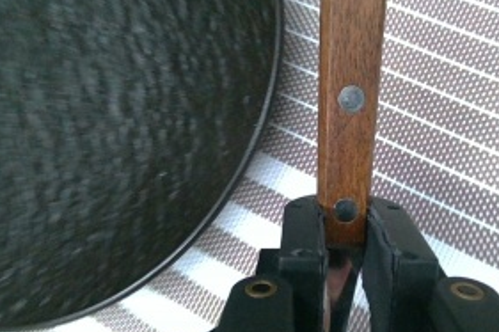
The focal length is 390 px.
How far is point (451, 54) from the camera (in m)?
0.151
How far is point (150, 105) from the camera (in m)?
0.157
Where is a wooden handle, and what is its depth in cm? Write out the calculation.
Position in the image: (352, 16)
Endpoints: (318, 113), (375, 117)
Size in pixels = √((375 - 318)² + (117 - 113)²) = 57 px
Physical size ≈ 1.2 cm
Distance = focal length · physical size / size in pixels = 390 · 1.2 / 57 = 8.2 cm
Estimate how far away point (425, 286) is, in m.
0.073
